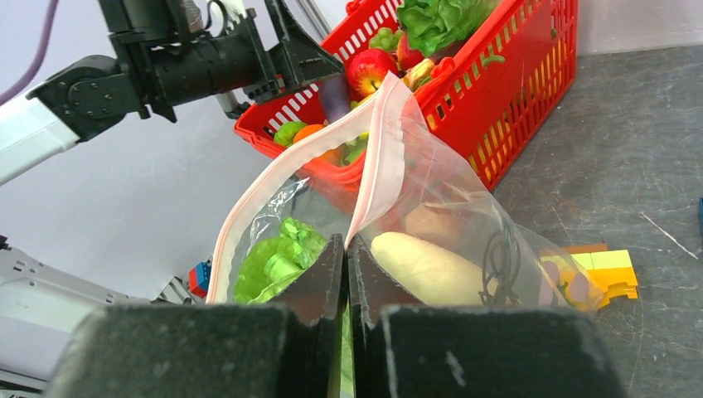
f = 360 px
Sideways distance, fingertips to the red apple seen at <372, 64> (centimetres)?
3.5cm to the right

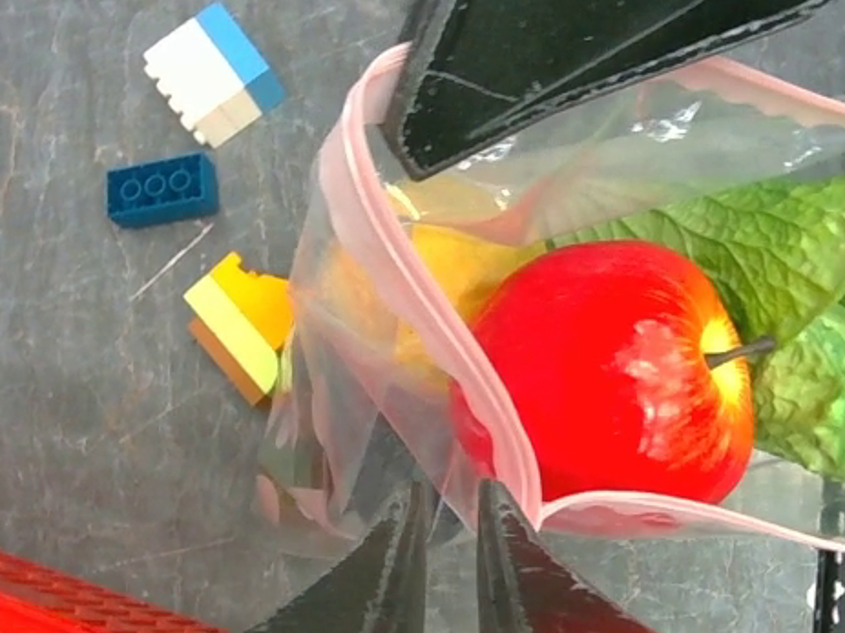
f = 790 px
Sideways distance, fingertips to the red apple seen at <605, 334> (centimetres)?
3.6cm to the right

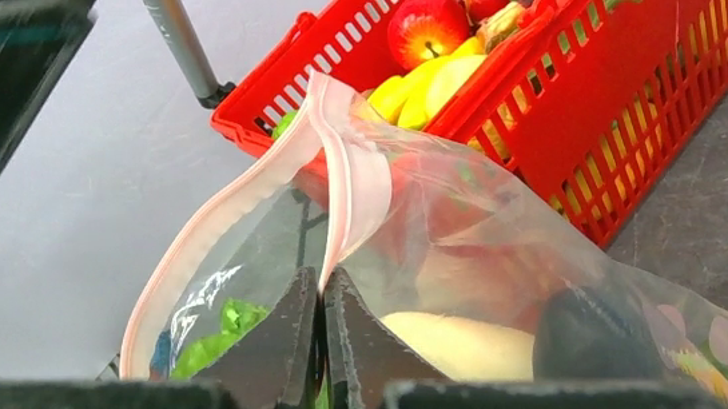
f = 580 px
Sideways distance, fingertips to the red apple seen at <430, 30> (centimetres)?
9.7cm to the right

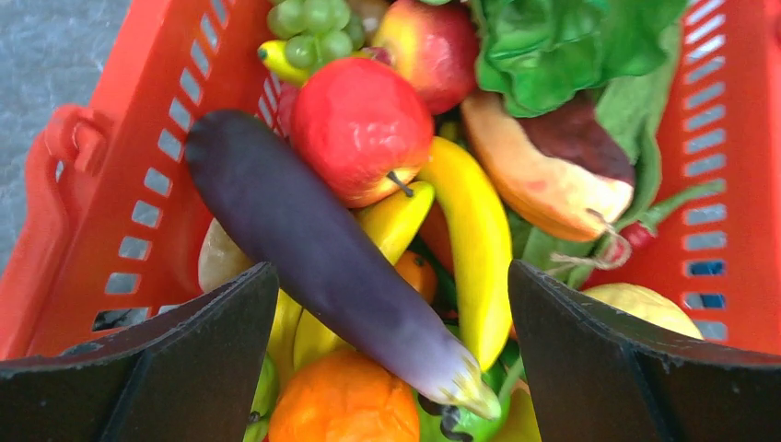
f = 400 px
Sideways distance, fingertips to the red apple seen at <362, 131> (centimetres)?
1.4cm to the left

